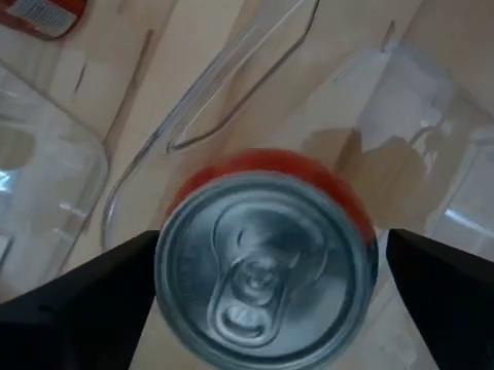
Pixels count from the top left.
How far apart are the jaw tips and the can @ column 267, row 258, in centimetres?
around 2.0 cm
